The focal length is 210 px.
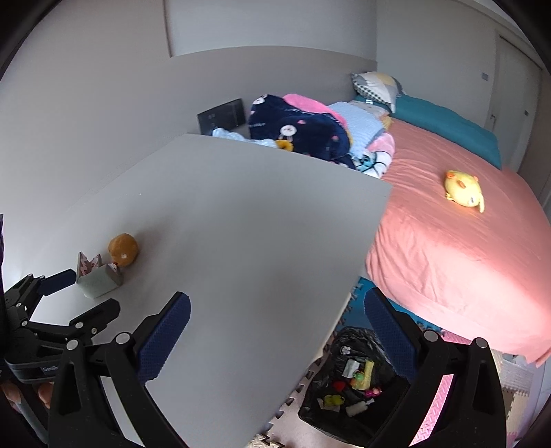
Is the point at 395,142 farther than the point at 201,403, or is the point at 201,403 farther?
the point at 395,142

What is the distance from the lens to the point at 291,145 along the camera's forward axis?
19.08 inches

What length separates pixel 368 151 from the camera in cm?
70.2

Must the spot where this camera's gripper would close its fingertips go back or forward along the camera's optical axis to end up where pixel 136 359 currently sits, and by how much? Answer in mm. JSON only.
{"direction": "back", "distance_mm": 74}

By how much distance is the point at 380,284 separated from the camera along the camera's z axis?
2.573 feet

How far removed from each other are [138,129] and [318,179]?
0.411 m

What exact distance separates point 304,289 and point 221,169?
0.787 ft

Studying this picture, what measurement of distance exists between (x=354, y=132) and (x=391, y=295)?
26.66 inches

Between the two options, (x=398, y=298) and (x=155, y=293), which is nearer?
(x=155, y=293)

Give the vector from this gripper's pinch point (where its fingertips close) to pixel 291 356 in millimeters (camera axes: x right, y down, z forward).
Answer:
(10, 58, 12)

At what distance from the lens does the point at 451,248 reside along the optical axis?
533 millimetres

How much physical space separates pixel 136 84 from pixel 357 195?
49.5 cm

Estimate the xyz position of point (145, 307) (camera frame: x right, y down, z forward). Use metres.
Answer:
(-0.129, 0.073, 0.169)

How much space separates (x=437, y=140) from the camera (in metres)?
1.097

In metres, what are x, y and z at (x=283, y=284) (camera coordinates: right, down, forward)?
(0.006, 0.046, 0.184)

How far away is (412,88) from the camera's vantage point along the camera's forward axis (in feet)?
5.685

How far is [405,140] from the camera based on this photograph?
103.6 centimetres

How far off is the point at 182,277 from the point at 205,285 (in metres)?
0.027

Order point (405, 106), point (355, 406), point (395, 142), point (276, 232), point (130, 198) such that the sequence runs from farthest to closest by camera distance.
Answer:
point (405, 106)
point (395, 142)
point (355, 406)
point (130, 198)
point (276, 232)

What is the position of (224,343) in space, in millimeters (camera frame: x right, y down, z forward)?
(-42, 88, 149)

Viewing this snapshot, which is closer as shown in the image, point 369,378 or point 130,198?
point 130,198

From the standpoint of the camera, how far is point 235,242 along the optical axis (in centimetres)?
21.9

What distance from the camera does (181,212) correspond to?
25.8 cm

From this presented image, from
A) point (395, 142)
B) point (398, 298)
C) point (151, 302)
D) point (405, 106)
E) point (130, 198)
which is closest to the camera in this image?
point (151, 302)

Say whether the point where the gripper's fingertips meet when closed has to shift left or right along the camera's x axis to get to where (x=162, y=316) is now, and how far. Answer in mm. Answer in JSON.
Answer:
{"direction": "left", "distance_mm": 53}

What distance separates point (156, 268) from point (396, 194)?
2.523ft

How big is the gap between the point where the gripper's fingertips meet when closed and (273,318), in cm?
4.8
